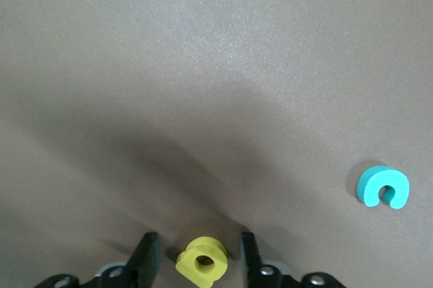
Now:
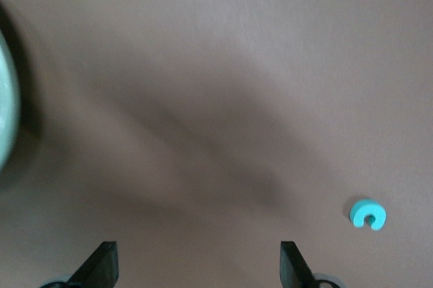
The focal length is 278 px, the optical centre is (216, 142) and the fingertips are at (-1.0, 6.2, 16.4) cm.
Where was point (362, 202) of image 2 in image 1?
[373, 170]
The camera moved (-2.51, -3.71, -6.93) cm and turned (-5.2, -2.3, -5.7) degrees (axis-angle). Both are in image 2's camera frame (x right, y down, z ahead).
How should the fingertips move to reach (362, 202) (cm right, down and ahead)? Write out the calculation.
Match in image 1: (373, 170)
Lens distortion: small
With the camera's turn undone = (373, 170) rotated by (5.2, 2.3, 5.7) degrees = (384, 161)
Disparity in y = 161 - 202 = -41 px
Pixels from centre = 161 - 142 = 19 px
Depth = (focal length * move down - pixels from centre * move ahead) / disparity = (278 * (-3.71) - 19 * (-6.93)) / (-41) = (-1031.38 - (-131.67)) / (-41) = -899.71 / (-41) = 21.9 cm
Right of the camera = (x - centre x) * depth / focal length = (362 - 216) * 21.9 / 278 = 11.5 cm
Down from the camera = (y - centre y) * depth / focal length = (202 - 142) * 21.9 / 278 = 4.7 cm
From the fingertips = (right, down, depth) - fingertips = (11.5, 4.7, 21.9) - (-1.0, 6.2, 16.4) = (12.5, -1.5, 5.5) cm
Between the fingers? no
